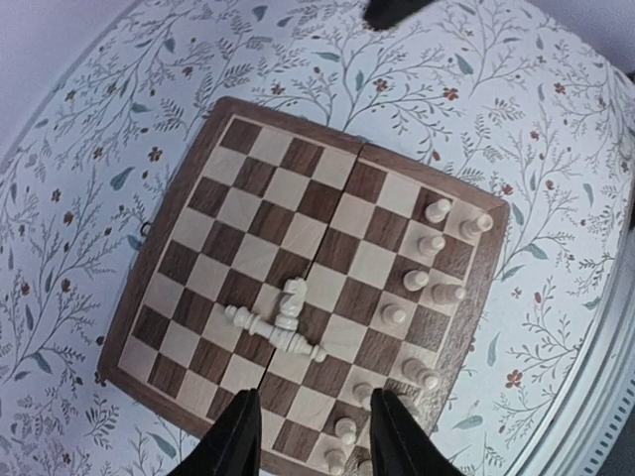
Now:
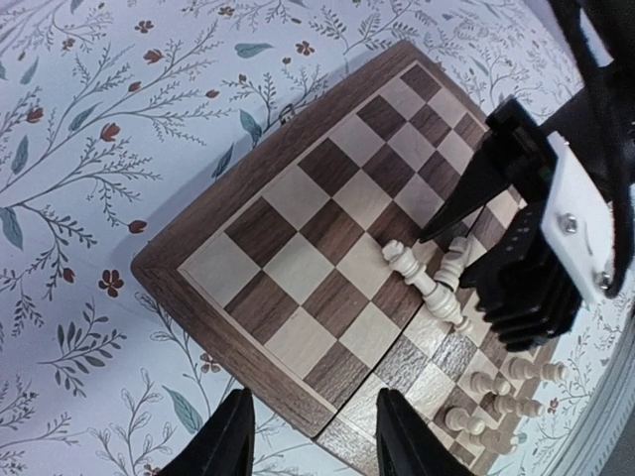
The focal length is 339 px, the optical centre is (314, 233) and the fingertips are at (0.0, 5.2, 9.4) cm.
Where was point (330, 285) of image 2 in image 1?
[202, 349]
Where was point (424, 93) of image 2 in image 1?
[243, 147]
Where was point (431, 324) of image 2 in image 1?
[291, 357]
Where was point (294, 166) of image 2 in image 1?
[156, 273]
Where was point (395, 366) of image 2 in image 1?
[269, 395]
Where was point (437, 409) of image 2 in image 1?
[323, 421]
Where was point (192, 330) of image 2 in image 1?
[137, 398]
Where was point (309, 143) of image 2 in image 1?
[160, 251]
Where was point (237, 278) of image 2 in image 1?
[147, 361]
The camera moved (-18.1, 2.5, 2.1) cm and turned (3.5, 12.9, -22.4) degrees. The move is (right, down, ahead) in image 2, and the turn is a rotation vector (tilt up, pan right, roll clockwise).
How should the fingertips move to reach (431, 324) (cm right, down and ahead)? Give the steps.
Same point in image 1: (291, 357)
Lens distortion: small
With the camera's turn undone = (291, 357) rotated by (-3.5, -12.9, 22.4) degrees = (157, 353)
Parallax in x = 157 - 431 = -274 px
Pixels from centre = 157 - 314 = -157 px
Depth = (focal length * move right - pixels from centre * move ahead) / parallax = (339 * (-18.1) - (-157) * 2.1) / (-274) = (-6135.9 - (-329.7)) / (-274) = -5806.2 / (-274) = 21.2 cm
Right of the camera ≈ 7.8 cm
Down from the camera ≈ 6.1 cm
Offset = (right, down, depth) - fingertips = (7.8, 6.1, 21.2) - (0.0, 5.2, 9.4) = (7.8, 0.9, 11.8) cm
Between the fingers? no
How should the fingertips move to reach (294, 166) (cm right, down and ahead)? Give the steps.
Same point in image 1: (156, 273)
Lens distortion: too large to triangulate
Estimated depth ≈ 20.5 cm
Right of the camera = (x - centre x) * depth / focal length = (294 - 314) * 20.5 / 339 = -1.2 cm
Down from the camera = (y - centre y) * depth / focal length = (166 - 233) * 20.5 / 339 = -4.1 cm
Offset = (right, down, depth) - fingertips = (-1.2, -4.1, 20.5) - (0.0, 5.2, 9.4) = (-1.2, -9.3, 11.1) cm
Between the fingers? no
